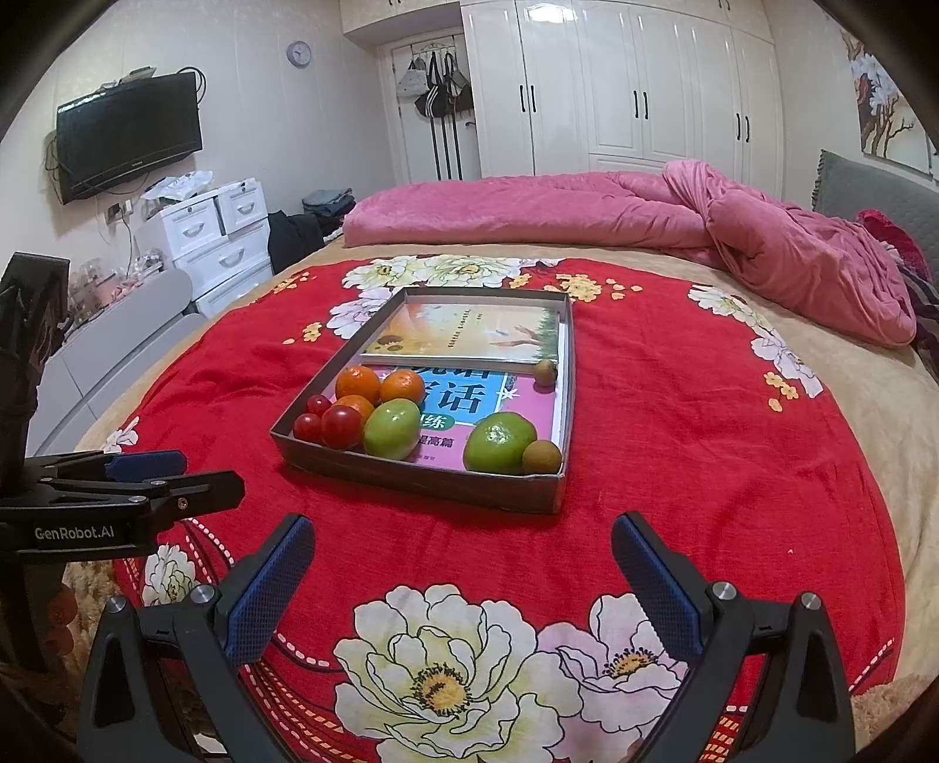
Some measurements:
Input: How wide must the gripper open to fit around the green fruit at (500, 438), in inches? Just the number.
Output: 1.4
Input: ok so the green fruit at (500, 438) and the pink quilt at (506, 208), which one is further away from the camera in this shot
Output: pink quilt
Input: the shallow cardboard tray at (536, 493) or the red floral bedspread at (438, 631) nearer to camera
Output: red floral bedspread
